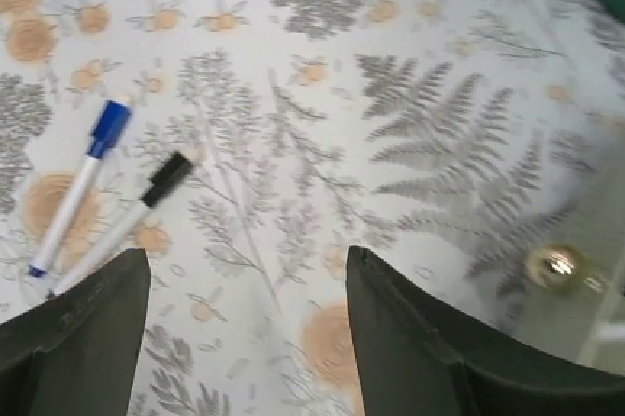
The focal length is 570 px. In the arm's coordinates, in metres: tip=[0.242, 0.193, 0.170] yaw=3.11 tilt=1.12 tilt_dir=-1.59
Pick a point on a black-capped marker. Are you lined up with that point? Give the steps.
Black-capped marker: at (129, 218)
Going straight down, the gripper lands at: (254, 299)
Gap right in the picture ≈ -0.066 m
Gap up in the picture ≈ 0.042 m
Picture right, in the arm's axes = (cos(yaw), sin(yaw)) = (cos(3.11), sin(3.11)) = (-1.000, 0.032)
Picture up, in the arm's axes = (-sin(yaw), cos(yaw)) = (-0.032, -1.000)
Move = gap right × picture right + gap up × picture up = -0.066 × (-1.000, 0.032) + 0.042 × (-0.032, -1.000) = (0.065, -0.044) m
New position = tip + move = (0.242, 0.193) + (0.065, -0.044) = (0.307, 0.149) m
Distance to move = √(0.065² + (-0.044)²) = 0.078 m
Lined up (within 0.02 m)? 0.078 ≥ 0.02, so no
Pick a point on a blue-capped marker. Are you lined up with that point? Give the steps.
Blue-capped marker: at (77, 190)
Going straight down, the gripper lands at: (254, 299)
Gap right in the picture ≈ -0.096 m
Gap up in the picture ≈ 0.057 m
Picture right, in the arm's axes = (cos(yaw), sin(yaw)) = (cos(3.11), sin(3.11)) = (-1.000, 0.032)
Picture up, in the arm's axes = (-sin(yaw), cos(yaw)) = (-0.032, -1.000)
Move = gap right × picture right + gap up × picture up = -0.096 × (-1.000, 0.032) + 0.057 × (-0.032, -1.000) = (0.094, -0.060) m
New position = tip + move = (0.242, 0.193) + (0.094, -0.060) = (0.336, 0.133) m
Distance to move = √(0.094² + (-0.060)²) = 0.112 m
Lined up (within 0.02 m)? 0.112 ≥ 0.02, so no
